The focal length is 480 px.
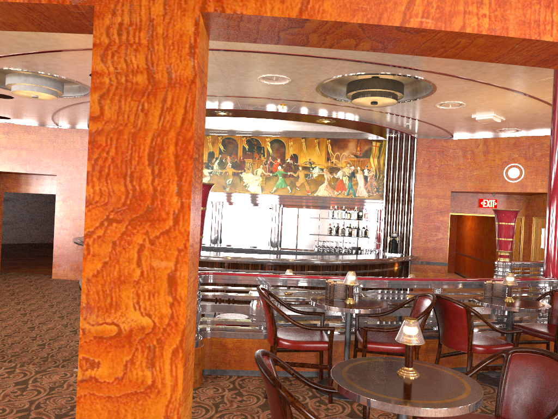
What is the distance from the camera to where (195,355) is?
3.80 m

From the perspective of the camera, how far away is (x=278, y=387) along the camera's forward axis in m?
1.81

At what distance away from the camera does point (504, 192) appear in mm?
9792

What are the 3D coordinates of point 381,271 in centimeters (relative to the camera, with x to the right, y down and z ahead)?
(198, 107, 938)

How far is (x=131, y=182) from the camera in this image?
5.11 feet

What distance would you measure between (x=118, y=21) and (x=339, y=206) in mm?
9507

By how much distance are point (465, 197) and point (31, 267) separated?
38.2 ft

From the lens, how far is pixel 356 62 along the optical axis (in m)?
5.63

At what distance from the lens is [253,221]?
11342 millimetres

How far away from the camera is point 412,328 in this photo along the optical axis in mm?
2128

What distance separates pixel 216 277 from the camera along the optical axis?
4194mm

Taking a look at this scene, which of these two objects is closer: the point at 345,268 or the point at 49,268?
the point at 345,268

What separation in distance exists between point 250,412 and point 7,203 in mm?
20477

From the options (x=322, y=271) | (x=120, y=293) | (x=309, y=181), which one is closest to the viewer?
(x=120, y=293)

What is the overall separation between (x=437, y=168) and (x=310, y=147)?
2.80 metres

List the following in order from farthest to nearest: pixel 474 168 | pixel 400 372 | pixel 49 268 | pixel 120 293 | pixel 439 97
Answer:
pixel 49 268, pixel 474 168, pixel 439 97, pixel 400 372, pixel 120 293

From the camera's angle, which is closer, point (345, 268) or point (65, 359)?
point (65, 359)

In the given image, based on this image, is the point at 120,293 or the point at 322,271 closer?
the point at 120,293

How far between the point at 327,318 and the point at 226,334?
456 centimetres

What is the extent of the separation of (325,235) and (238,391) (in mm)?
7522

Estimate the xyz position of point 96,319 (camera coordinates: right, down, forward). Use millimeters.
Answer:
(-589, 333, 1561)

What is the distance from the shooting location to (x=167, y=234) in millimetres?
1562

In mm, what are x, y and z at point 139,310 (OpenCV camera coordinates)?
(-452, 303, 1563)
